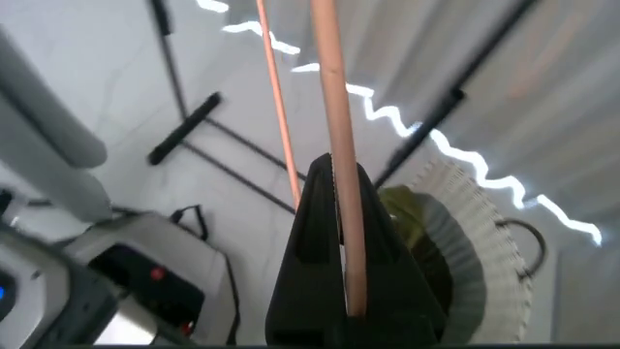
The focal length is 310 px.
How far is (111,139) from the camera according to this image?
115.8 cm

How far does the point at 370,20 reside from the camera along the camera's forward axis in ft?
3.986

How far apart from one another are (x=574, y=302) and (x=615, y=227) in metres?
0.394

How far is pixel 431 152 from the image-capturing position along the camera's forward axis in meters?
1.414

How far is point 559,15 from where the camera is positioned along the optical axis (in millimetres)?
885

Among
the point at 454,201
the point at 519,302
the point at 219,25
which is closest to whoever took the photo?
the point at 519,302

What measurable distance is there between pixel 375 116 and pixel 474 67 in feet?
1.469

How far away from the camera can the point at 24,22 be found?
1.285m

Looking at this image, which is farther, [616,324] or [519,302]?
[616,324]

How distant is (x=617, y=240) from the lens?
1.247m

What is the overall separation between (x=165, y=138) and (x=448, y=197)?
40.50 inches

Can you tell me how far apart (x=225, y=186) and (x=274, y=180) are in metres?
0.189

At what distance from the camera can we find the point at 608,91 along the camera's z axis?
964 mm

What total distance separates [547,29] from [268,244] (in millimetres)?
1124

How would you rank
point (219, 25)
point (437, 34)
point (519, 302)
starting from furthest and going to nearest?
point (219, 25), point (437, 34), point (519, 302)

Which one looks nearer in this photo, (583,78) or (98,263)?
(98,263)

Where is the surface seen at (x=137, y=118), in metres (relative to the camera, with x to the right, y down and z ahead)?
(-0.672, -0.219, 1.213)

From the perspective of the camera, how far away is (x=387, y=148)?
54.33 inches

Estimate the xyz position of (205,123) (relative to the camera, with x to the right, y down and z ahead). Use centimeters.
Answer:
(-41.6, -20.7, 126.5)

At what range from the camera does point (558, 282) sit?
129.0 centimetres

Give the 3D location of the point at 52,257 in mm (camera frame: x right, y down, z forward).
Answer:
(-301, 97, 361)

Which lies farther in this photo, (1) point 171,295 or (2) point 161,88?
(2) point 161,88

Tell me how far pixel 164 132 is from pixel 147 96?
18.7cm
